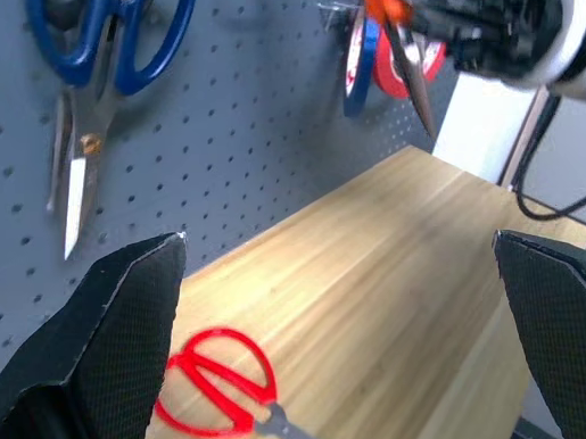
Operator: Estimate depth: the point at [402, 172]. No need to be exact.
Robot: 65 cm
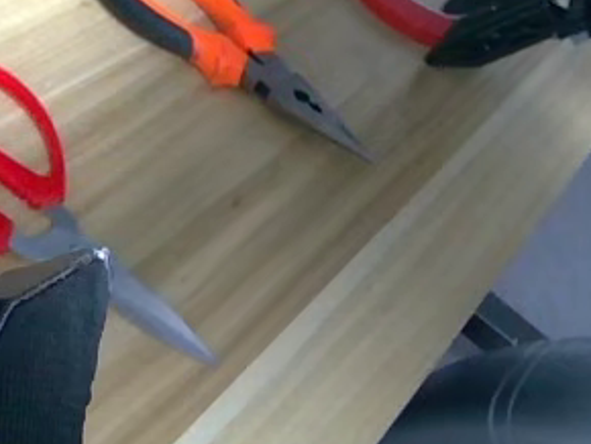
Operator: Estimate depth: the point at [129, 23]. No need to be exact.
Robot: 37 cm
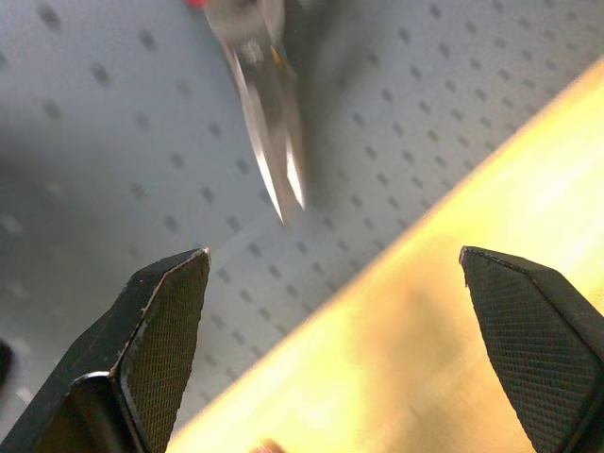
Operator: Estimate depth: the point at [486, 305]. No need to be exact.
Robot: 9 cm
